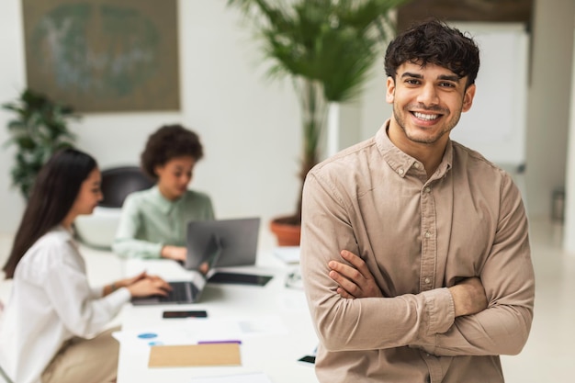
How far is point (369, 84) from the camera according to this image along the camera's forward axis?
19.3 ft

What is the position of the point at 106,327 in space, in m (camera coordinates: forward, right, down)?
(3.78, -1.04, 0.78)

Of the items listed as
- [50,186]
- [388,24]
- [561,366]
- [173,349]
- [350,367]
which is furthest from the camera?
[388,24]

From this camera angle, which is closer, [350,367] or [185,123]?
[350,367]

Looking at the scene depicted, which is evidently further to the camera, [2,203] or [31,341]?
[2,203]

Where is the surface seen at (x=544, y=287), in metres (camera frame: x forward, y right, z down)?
(4.70, 1.84, 0.69)

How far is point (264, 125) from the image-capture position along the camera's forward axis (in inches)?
285

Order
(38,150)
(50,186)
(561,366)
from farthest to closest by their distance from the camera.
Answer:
(38,150) → (561,366) → (50,186)

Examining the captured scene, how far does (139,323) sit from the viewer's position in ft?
7.59

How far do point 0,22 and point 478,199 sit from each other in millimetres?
6097

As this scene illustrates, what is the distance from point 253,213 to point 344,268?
5.76m

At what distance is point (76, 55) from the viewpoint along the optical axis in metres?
6.62

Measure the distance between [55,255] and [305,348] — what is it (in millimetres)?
951

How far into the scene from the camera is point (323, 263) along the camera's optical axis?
1.63m

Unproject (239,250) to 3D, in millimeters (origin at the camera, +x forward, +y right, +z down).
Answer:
(3039, -223, 272)

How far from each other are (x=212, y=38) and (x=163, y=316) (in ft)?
16.5

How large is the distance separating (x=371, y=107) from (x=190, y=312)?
3.45m

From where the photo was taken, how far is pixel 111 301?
8.00 ft

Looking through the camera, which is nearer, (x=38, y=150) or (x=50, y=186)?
(x=50, y=186)

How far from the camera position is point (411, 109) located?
1.60 meters

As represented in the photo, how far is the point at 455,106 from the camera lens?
5.26ft

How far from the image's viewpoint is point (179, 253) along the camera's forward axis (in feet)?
10.5

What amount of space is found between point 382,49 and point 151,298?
309 centimetres
